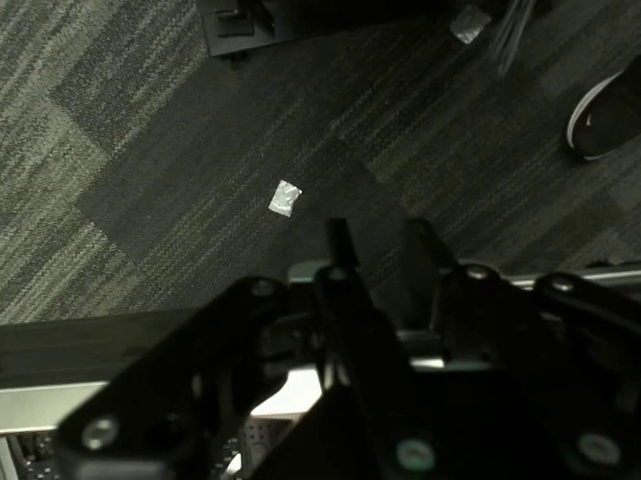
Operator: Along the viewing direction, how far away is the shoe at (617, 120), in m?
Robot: Around 0.933 metres.
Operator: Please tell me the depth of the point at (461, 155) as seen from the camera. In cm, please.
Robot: I'd estimate 102.0 centimetres.
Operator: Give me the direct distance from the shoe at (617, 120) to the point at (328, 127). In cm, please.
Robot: They're about 54.6 centimetres apart.
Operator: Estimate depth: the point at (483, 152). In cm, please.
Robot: The camera is 101.4 centimetres from the point at (483, 152).
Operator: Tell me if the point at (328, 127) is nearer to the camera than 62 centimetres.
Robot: no
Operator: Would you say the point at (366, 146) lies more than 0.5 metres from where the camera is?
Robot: yes
